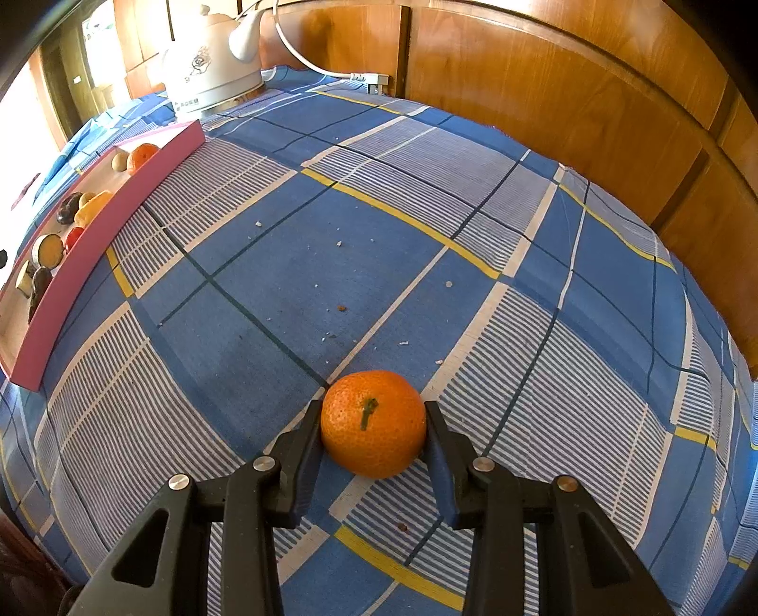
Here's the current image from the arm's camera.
Question: 7.8 centimetres wide hole, the mandarin pass or not
Answer: yes

